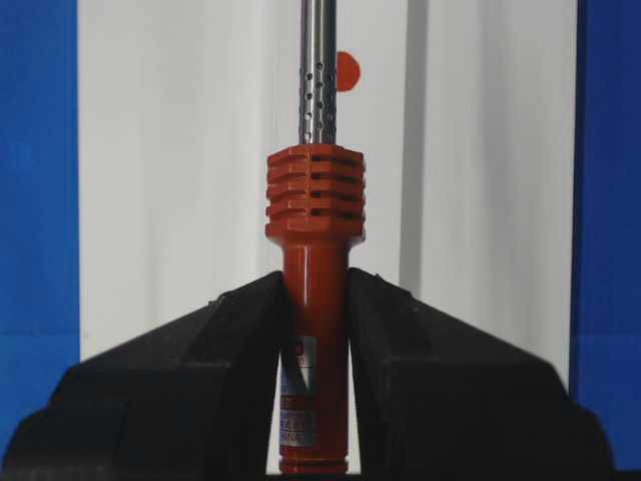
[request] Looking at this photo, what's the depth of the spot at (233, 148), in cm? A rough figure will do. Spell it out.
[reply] twenty-eight centimetres
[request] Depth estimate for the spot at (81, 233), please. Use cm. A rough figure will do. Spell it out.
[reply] twenty-eight centimetres
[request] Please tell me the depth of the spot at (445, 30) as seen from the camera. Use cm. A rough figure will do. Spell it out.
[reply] twenty-eight centimetres
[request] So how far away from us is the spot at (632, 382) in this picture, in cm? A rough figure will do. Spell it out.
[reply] thirty centimetres
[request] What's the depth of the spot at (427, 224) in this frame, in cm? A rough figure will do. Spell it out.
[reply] twenty-nine centimetres
